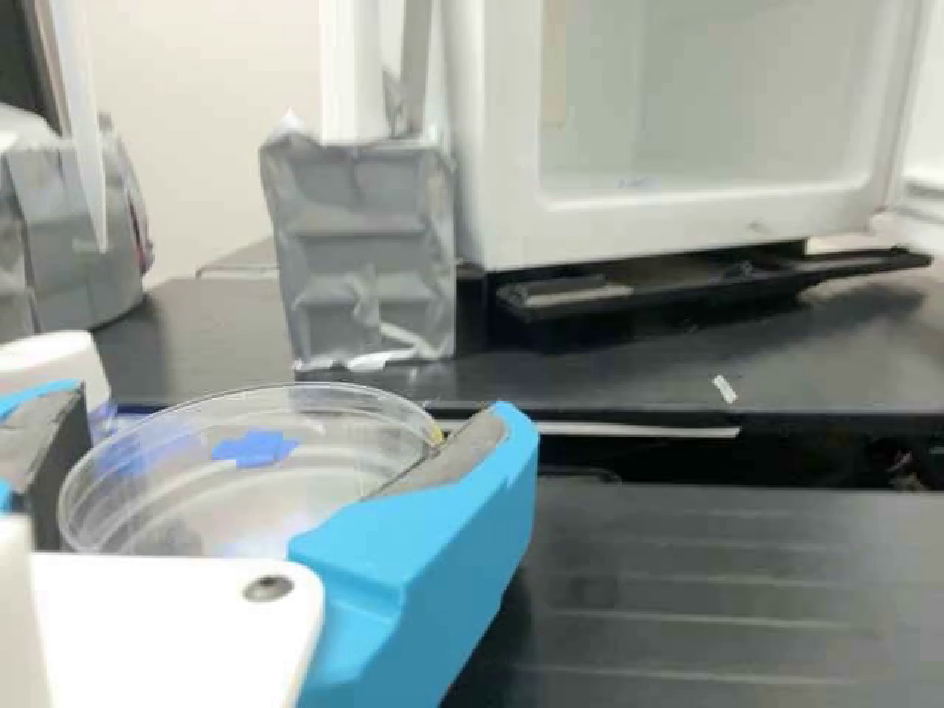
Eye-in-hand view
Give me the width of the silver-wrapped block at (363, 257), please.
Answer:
Roughly 8.9 cm.
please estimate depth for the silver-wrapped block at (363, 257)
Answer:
It's 32.6 cm away.
